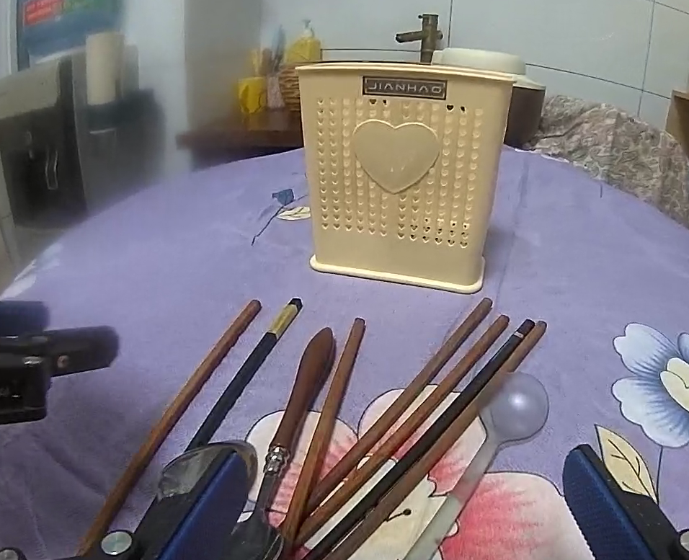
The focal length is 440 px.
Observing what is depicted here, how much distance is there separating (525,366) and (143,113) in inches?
41.22

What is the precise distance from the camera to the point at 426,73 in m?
0.245

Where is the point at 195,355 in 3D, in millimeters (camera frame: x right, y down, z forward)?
(-92, 44, 260)

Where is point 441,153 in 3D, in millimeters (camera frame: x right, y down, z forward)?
(59, -81, 269)

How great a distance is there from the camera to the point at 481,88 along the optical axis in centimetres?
23.8

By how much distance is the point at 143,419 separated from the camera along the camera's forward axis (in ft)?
0.702

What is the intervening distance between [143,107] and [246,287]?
34.26 inches

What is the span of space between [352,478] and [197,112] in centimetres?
110.0

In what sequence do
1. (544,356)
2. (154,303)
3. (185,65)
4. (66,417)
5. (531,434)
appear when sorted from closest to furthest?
(531,434), (66,417), (544,356), (154,303), (185,65)

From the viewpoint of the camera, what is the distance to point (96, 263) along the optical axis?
1.237 ft

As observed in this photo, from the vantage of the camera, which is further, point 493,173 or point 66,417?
point 493,173

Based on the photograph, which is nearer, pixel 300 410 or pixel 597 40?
pixel 300 410

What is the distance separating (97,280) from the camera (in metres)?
0.349

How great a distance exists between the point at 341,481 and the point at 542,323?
6.60 inches

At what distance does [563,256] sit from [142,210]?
457 millimetres

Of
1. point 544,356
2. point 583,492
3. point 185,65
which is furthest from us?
point 185,65

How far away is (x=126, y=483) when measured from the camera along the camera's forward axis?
6.84 inches

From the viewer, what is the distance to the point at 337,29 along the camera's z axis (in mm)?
1201

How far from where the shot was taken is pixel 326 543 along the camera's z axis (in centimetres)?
15.1

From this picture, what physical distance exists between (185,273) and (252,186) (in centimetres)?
21.3

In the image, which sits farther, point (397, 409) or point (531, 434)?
point (397, 409)

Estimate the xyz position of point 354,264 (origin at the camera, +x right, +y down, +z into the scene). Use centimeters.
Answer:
(0.8, -1.1, 33.5)

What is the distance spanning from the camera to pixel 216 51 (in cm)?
107.3
